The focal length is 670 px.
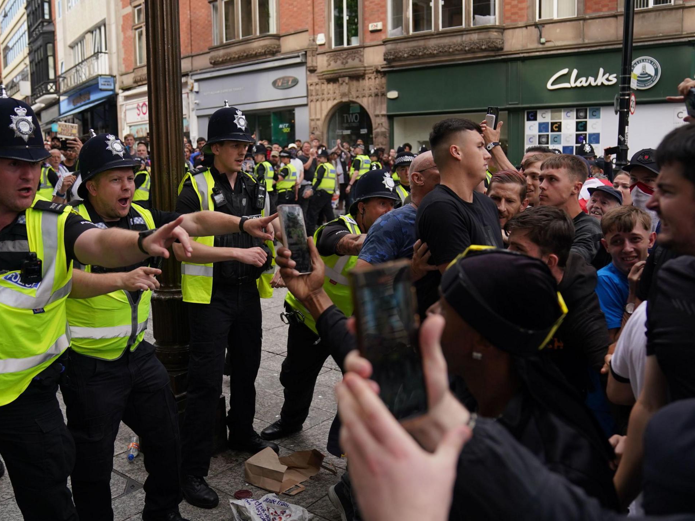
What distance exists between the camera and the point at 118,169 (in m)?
3.63

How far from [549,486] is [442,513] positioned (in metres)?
0.30

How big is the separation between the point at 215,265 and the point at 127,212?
80cm

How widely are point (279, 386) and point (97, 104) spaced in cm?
3579

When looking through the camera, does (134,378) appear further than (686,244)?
Yes

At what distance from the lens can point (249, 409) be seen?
4785 mm

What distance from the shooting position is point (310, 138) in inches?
965

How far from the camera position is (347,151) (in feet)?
71.1

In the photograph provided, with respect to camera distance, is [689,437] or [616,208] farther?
[616,208]

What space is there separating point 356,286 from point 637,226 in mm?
2889

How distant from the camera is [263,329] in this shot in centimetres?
798

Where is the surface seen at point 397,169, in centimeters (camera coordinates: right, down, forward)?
(54, -97, 711)

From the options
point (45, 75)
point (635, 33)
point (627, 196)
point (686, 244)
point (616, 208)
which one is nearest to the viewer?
point (686, 244)

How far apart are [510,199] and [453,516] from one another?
13.1ft

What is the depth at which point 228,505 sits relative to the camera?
4121 mm

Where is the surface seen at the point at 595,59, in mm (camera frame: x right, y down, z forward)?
(7198, -5822, 19123)

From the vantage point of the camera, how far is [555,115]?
65.8 feet

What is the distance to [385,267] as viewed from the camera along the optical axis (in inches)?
50.4

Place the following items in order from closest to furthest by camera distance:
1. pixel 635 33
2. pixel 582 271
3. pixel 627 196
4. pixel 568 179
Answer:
1. pixel 582 271
2. pixel 568 179
3. pixel 627 196
4. pixel 635 33

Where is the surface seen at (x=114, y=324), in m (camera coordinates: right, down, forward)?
(-1.19, 0.33, 3.42)

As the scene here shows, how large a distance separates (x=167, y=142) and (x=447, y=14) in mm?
19587

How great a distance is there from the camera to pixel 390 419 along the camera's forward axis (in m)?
1.02

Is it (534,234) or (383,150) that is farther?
(383,150)
